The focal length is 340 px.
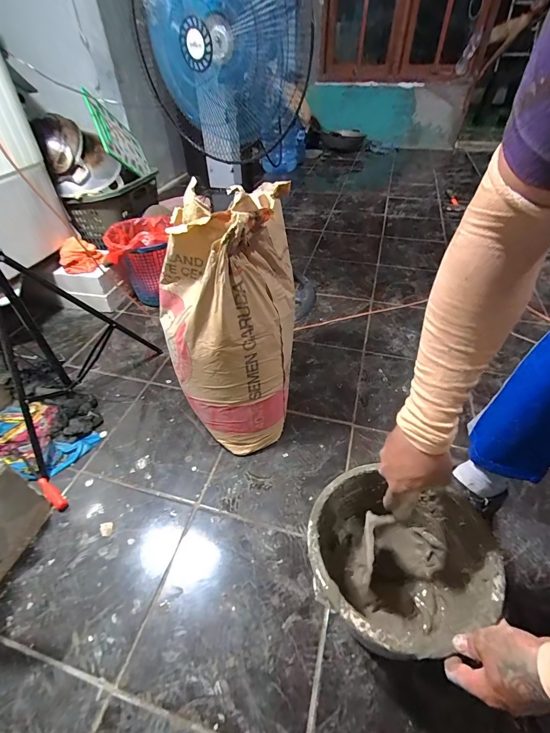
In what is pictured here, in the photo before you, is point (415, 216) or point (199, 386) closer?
point (199, 386)

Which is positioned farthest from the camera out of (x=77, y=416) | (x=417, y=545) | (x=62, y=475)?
(x=77, y=416)

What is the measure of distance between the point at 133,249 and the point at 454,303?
102.5 centimetres

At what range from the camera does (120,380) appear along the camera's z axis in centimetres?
102.8

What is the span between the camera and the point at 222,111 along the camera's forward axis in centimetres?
83.7

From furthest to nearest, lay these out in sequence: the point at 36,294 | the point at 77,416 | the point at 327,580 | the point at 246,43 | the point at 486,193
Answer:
the point at 36,294 > the point at 77,416 > the point at 246,43 > the point at 327,580 > the point at 486,193

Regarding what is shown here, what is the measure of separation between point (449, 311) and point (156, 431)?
0.77m

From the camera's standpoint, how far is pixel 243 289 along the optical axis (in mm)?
635

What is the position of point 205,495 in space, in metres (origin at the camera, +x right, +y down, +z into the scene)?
(-0.156, 0.289, 0.756)

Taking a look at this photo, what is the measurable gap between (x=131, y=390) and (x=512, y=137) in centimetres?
102.1

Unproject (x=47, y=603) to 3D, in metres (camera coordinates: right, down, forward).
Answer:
(-0.414, 0.431, 0.617)

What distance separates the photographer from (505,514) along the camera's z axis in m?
0.71

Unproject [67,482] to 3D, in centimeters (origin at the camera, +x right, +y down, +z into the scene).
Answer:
(-48.8, 27.3, 79.4)

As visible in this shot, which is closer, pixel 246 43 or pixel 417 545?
pixel 417 545

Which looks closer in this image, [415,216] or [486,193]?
[486,193]

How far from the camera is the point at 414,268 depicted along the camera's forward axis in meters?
1.48

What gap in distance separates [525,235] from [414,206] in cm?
201.9

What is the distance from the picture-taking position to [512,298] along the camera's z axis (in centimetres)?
32.3

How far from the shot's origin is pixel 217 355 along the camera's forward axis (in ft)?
2.24

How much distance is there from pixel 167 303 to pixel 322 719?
2.499 feet

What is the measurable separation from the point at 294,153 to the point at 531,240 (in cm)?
262.7

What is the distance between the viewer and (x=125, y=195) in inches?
50.49

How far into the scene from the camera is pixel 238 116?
85.2 centimetres
